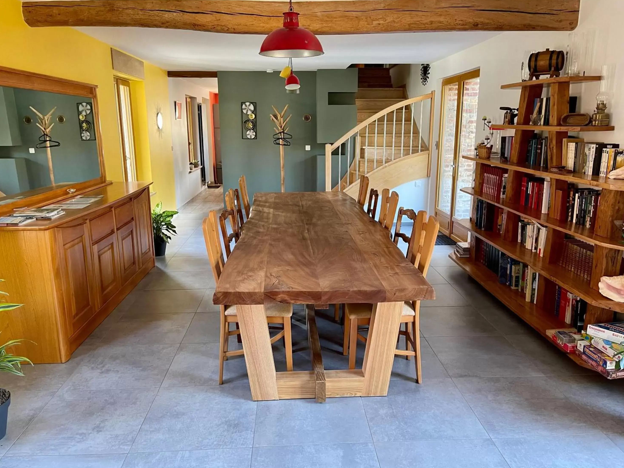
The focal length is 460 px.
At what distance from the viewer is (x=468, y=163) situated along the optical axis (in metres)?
5.87

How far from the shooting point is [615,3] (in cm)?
306

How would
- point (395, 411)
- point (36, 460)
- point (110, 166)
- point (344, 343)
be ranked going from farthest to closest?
point (110, 166)
point (344, 343)
point (395, 411)
point (36, 460)

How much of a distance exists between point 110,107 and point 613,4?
4743mm

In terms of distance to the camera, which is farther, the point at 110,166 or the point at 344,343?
the point at 110,166

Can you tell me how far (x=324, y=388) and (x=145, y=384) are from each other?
3.56 feet

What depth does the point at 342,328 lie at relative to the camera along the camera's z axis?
3.54 m

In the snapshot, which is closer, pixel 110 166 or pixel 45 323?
pixel 45 323

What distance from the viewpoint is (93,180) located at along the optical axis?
14.8 ft

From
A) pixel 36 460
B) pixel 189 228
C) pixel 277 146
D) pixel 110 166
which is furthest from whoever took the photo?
pixel 277 146

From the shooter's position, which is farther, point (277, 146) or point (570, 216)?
point (277, 146)

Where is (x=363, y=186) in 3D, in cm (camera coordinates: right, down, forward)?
(55, -52, 498)

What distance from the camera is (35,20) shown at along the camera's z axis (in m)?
3.42

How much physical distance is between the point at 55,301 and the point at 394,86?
7.81 m

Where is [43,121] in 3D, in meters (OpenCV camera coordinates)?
(-2.08, -0.87, 3.56)

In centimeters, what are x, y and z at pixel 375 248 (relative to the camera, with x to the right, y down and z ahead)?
(41, 9, 296)

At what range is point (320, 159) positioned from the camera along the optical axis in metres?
7.96

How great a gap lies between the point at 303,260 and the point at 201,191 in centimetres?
879

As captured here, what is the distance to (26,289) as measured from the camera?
2.86 meters

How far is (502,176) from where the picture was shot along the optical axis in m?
4.13

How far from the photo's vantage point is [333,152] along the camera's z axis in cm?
811

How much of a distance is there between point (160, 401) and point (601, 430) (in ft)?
7.64

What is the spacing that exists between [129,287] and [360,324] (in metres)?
2.42
